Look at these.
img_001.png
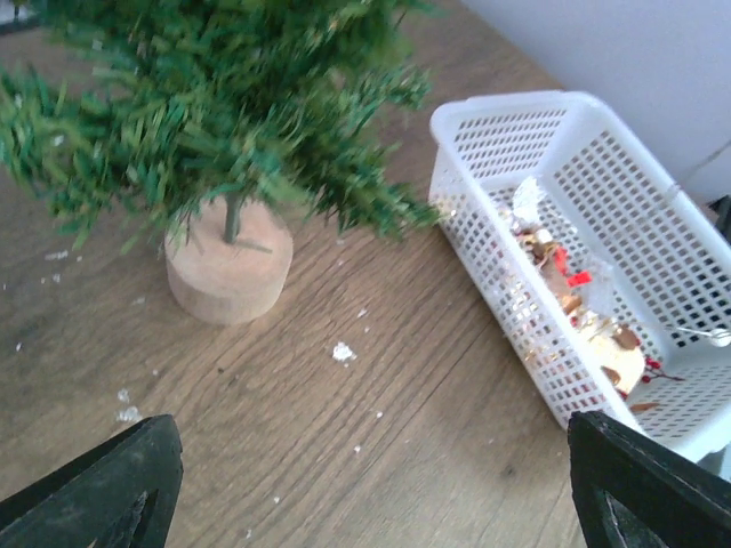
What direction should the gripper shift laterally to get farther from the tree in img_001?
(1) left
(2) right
(2) right
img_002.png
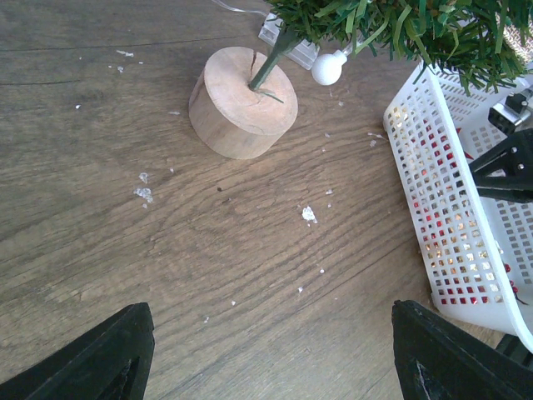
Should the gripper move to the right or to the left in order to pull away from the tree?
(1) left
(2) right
(1) left
